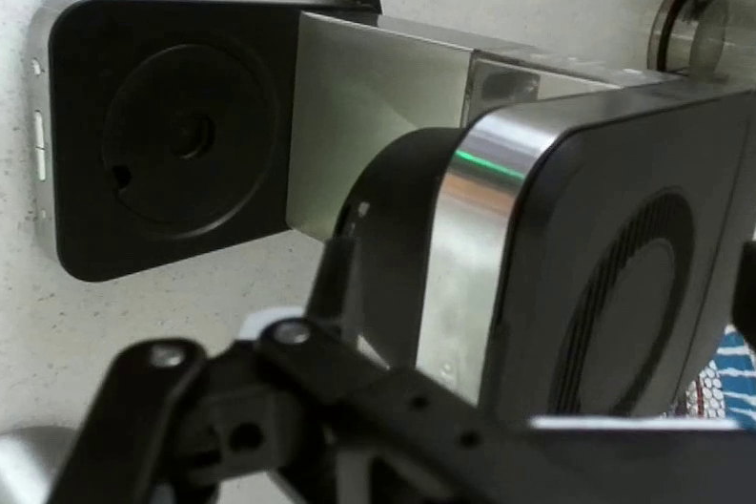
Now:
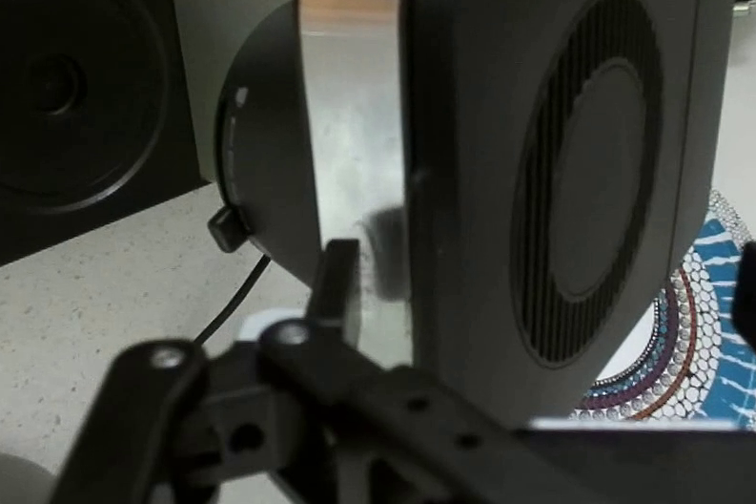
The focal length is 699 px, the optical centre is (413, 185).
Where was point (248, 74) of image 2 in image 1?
[369, 189]
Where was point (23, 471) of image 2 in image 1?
hidden
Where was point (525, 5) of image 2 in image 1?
[595, 213]
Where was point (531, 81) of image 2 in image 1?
[589, 263]
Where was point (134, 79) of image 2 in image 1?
[251, 137]
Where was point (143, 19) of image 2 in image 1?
[268, 88]
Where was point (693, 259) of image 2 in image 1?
[710, 367]
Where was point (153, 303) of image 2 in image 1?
[222, 322]
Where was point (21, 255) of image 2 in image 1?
[135, 270]
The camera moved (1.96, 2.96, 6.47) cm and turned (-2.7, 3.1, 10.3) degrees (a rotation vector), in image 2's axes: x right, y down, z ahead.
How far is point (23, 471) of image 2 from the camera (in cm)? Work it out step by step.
In image 1: hidden, so can't triangulate
Estimated depth ≈ 41.1 cm
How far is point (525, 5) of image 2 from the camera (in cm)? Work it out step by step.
In image 1: (595, 213)
Lens distortion: small
With the camera's turn undone = (595, 213) rotated by (2.7, -3.1, -10.3) degrees = (554, 151)
Disparity in y = 151 − 5 = 146 px
Pixels from centre = 151 − 185 = -34 px
Depth = (focal length × move down − pixels from centre × move ahead) / disparity = (699 × 2.96 − (-34) × 6.47) / 146 = (2069.04 − (-219.98)) / 146 = 2289.02 / 146 = 15.7 cm
